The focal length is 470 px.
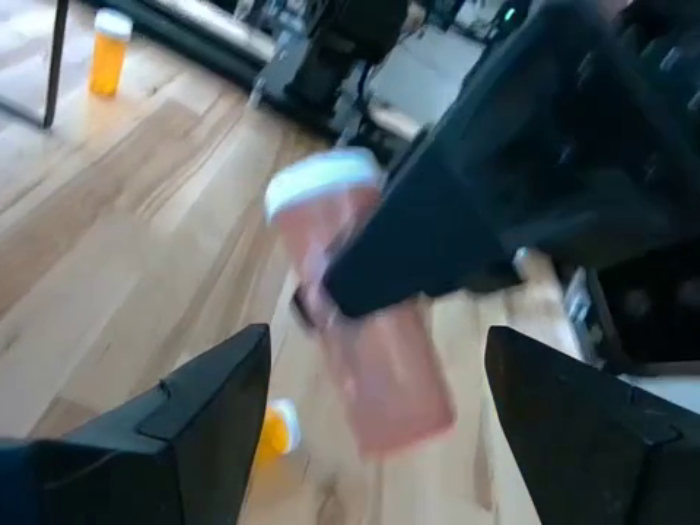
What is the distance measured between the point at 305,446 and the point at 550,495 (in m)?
0.214

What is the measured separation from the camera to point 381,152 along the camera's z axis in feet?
1.820

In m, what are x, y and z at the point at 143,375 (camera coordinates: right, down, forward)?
(-0.114, 0.062, 0.257)

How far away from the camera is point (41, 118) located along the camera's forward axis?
1.155 feet

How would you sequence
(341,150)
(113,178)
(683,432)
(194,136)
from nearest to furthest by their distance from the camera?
1. (683,432)
2. (113,178)
3. (194,136)
4. (341,150)

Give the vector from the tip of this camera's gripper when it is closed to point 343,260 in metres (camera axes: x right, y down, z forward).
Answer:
(-0.010, -0.020, -0.005)

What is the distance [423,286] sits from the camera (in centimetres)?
10.8

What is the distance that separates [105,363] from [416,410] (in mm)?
208

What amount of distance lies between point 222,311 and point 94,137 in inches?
7.20

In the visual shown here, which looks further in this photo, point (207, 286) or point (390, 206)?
point (207, 286)

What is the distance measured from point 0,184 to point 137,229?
3.37 inches

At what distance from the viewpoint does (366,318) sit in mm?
107

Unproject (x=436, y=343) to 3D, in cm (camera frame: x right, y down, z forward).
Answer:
(7.2, 6.7, 39.4)

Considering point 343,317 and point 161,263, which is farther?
point 161,263

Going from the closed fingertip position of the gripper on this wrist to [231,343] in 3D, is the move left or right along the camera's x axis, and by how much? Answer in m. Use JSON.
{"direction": "left", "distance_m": 0.032}

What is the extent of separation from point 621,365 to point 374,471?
201mm

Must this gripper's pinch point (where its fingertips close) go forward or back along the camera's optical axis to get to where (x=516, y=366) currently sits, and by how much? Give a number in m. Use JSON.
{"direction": "back", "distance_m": 0.018}

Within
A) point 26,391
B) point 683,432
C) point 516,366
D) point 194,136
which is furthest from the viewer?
point 194,136

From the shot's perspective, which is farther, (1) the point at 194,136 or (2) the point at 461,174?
(1) the point at 194,136

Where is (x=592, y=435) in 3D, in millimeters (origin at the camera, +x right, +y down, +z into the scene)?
(36, 26, 70)

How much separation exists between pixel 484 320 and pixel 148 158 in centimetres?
33.1

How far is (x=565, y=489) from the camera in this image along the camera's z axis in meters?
0.077

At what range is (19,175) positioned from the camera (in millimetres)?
308

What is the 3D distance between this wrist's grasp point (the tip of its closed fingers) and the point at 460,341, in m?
0.318

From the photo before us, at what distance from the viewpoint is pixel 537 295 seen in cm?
53.5

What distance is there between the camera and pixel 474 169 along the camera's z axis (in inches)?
4.03

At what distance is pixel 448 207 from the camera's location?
0.104 metres
